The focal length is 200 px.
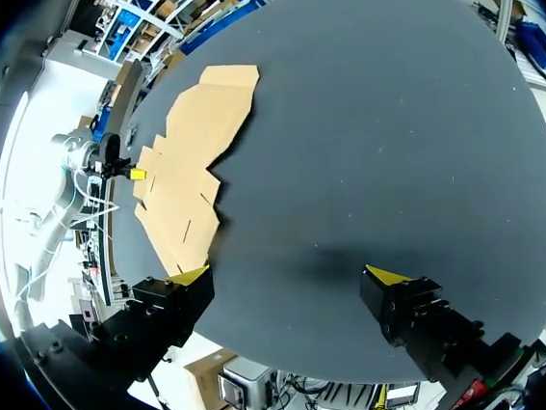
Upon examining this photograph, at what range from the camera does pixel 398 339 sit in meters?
0.061

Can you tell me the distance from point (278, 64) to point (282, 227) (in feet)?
0.787

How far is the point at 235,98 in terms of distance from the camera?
0.948ft

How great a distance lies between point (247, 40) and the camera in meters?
0.314

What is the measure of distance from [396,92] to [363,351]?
10.99 inches

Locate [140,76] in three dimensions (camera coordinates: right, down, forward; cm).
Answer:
(-158.6, -145.1, 162.4)

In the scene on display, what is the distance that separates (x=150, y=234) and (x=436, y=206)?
50.4 centimetres

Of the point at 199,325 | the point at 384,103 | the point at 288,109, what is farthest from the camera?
the point at 199,325

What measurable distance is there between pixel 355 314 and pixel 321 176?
0.147 metres

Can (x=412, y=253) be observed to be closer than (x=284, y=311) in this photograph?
Yes

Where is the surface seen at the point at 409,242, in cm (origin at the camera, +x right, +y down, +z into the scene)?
(12.2, 3.5, 15.0)

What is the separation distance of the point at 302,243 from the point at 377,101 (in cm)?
17.3

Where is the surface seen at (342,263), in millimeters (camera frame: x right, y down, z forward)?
(66, 57, 182)

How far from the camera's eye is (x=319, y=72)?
0.217m

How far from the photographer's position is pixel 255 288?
23.2 cm

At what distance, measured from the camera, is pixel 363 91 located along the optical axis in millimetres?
185

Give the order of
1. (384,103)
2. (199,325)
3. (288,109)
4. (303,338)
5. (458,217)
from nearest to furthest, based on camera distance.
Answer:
(458,217) → (384,103) → (303,338) → (288,109) → (199,325)

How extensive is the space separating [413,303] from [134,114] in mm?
1024

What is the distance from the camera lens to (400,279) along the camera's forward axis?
0.273 feet

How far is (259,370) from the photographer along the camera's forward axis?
82.5 centimetres

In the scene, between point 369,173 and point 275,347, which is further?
point 275,347

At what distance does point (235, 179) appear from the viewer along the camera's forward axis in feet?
0.877
